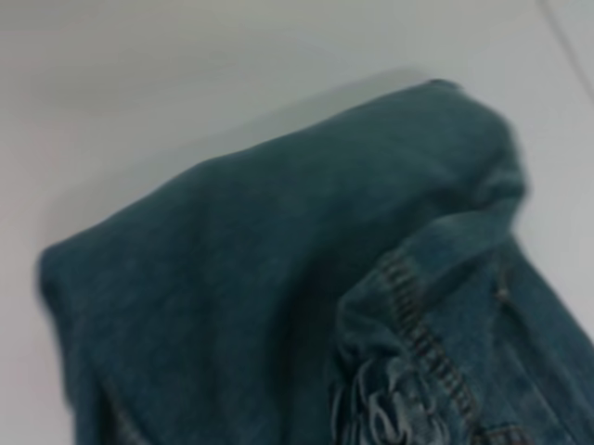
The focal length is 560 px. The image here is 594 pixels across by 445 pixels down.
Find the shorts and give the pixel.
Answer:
[233, 279]

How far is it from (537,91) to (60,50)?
0.271 m

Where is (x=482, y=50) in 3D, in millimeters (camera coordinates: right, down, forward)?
(107, -104, 339)

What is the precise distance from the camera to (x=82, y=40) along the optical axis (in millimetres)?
242

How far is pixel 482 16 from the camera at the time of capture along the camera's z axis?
0.345 meters

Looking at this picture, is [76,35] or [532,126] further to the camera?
[532,126]

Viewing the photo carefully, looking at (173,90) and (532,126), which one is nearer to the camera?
(173,90)

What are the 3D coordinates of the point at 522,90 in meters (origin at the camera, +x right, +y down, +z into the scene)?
(0.134, -0.082, 0.346)

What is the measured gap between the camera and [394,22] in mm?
316

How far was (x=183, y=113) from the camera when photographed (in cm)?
25.5

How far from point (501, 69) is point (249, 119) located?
0.556 feet

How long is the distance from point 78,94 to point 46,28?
0.101ft

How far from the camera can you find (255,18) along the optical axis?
27.9 cm

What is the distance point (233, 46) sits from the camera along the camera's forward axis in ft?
0.889

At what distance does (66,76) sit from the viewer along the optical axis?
23.5 centimetres

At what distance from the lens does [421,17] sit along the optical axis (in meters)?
0.325

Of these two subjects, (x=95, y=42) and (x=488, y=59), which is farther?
(x=488, y=59)
